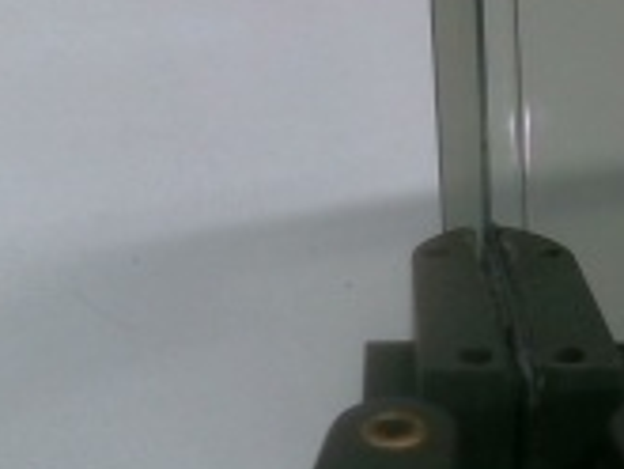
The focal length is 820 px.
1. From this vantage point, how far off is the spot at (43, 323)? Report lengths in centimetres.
15.8
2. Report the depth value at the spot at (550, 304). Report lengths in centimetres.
8.7
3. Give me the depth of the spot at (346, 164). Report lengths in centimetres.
19.6
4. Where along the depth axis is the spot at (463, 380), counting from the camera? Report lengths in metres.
0.077
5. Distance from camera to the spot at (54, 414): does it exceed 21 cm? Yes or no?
No
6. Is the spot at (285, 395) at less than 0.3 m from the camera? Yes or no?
Yes
